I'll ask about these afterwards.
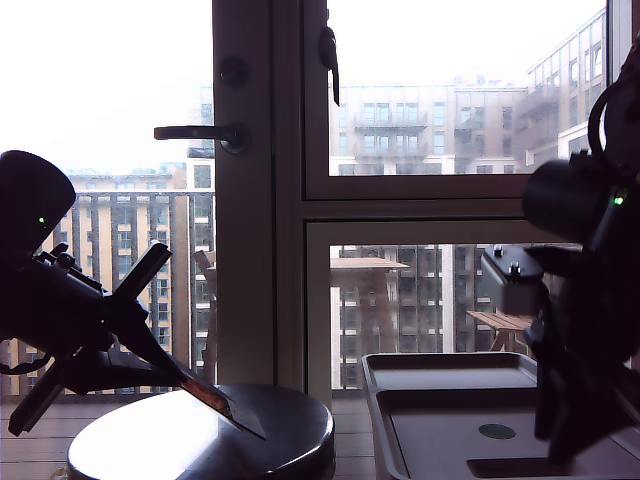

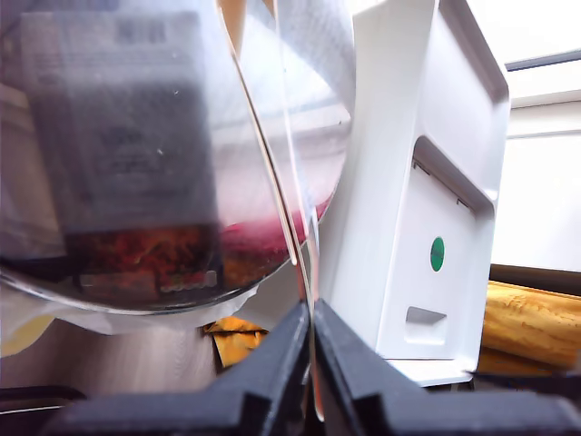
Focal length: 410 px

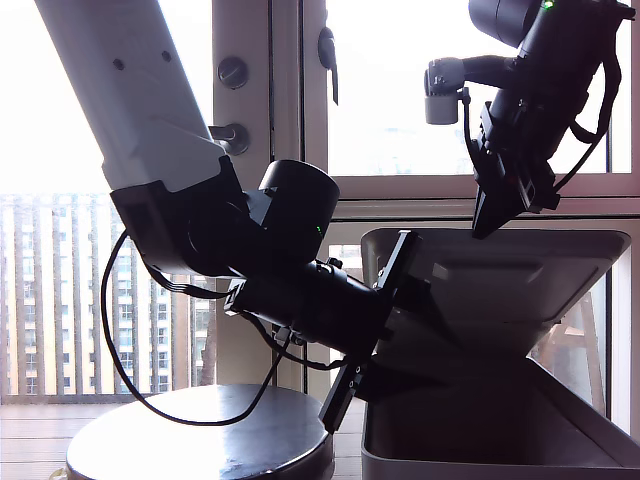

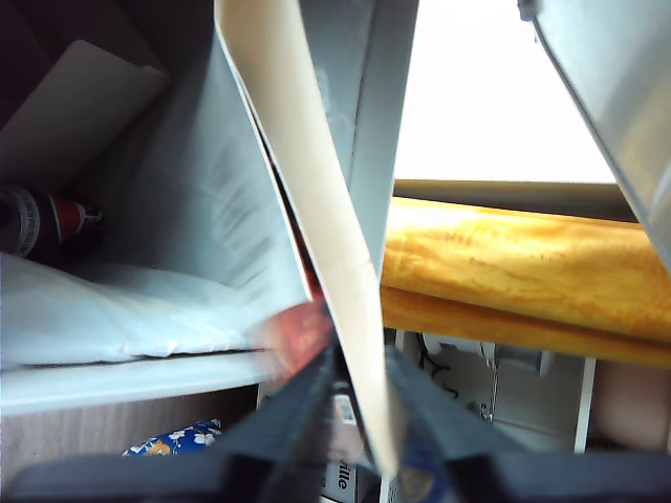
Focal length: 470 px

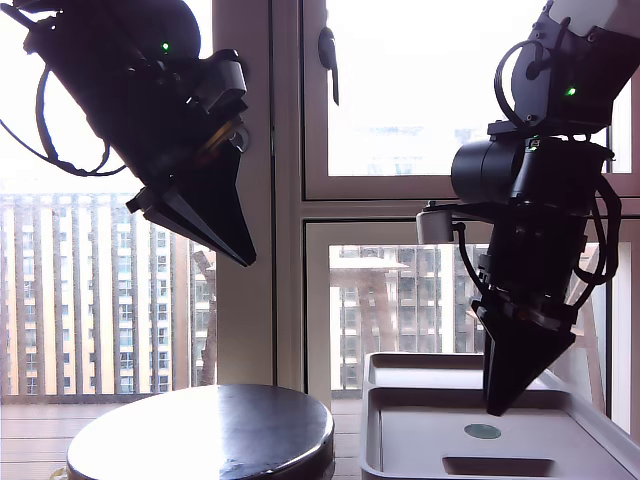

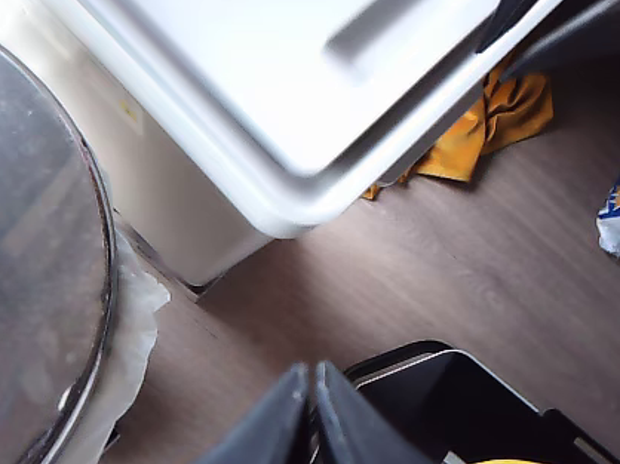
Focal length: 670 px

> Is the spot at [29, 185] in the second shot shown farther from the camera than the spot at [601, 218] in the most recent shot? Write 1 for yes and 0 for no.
0
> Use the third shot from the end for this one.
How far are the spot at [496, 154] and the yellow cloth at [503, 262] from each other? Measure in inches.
about 6.6 inches
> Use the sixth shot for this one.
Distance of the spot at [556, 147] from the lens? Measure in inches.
about 47.7 inches
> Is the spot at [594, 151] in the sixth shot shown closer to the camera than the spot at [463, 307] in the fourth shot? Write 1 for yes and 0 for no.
0
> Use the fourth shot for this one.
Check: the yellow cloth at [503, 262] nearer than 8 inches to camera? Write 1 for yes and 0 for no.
0
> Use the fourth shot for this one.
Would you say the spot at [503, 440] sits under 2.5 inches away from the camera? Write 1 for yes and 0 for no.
0
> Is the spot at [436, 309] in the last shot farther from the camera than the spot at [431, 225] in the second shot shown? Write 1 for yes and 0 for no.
1
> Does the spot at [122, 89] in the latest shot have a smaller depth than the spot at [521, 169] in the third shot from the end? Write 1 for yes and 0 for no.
1
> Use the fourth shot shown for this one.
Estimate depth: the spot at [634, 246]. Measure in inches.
about 17.6 inches
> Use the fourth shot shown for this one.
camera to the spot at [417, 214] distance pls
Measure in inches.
about 21.7 inches
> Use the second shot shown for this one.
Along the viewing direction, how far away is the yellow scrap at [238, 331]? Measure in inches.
about 43.4 inches
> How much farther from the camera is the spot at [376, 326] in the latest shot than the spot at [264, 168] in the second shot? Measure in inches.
31.7 inches
